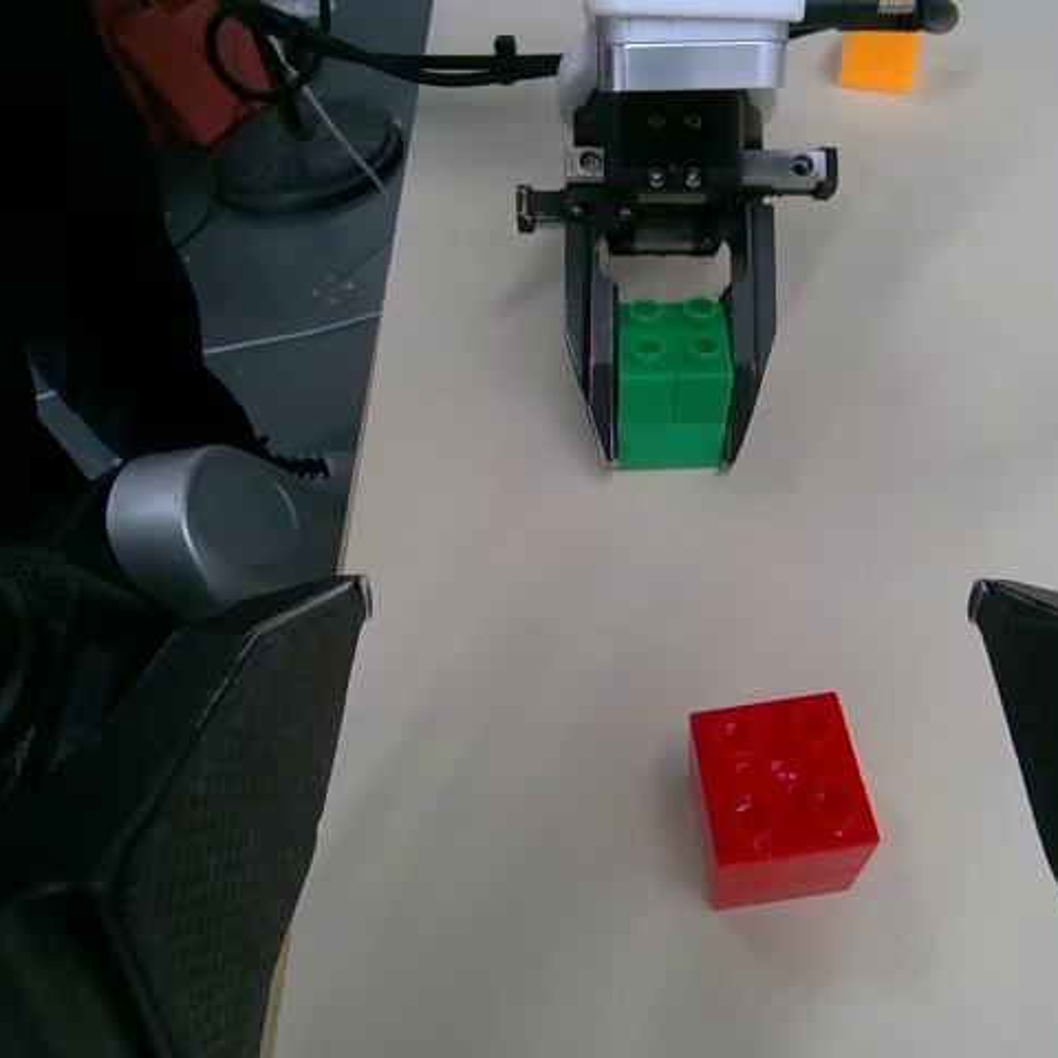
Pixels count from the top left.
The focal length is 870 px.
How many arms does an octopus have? An octopus has eight arms.
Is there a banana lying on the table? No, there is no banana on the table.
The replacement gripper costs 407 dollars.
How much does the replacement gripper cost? The replacement gripper costs 407 dollars.
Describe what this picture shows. A robot gripper holds a green block on a pale table, with a red block nearer the camera, an orange block at the back, and another gripper's dark fingers at the edges of the view.
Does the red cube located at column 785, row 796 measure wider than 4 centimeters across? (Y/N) N
